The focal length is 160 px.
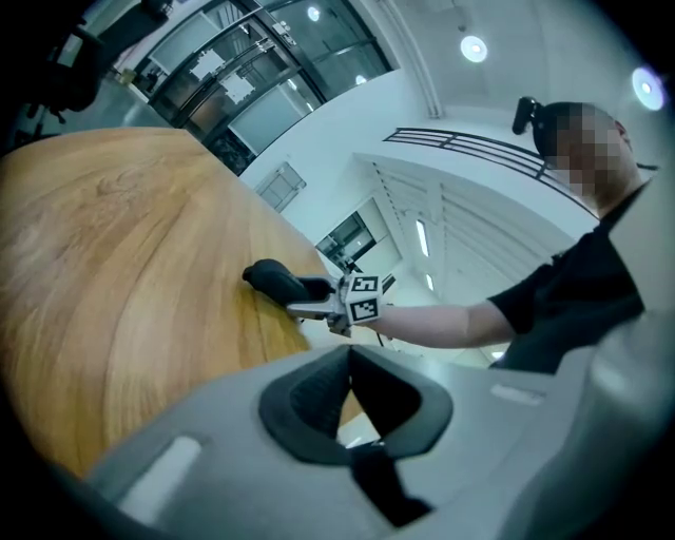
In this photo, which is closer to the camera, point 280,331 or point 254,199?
point 280,331

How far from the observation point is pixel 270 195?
8.755 feet

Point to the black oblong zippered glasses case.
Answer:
(276,282)

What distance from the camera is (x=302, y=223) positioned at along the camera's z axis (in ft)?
10.70

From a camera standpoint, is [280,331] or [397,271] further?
[397,271]

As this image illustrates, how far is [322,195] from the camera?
10.166 feet

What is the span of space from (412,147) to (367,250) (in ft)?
10.58

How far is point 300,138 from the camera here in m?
2.32

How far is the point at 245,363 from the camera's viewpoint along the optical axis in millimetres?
159

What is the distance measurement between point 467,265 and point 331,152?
3339 mm

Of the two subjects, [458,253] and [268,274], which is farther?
[458,253]

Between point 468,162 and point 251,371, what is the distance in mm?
2284

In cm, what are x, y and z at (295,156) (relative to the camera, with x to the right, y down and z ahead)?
(-87.5, -203.3, 248.2)

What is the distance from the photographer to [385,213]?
416.8 centimetres

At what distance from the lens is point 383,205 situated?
3931 mm

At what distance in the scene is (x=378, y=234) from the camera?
4.69 meters

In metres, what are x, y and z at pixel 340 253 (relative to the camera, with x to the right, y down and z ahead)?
(-0.113, -0.429, 4.638)

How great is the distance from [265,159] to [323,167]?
1.08 meters
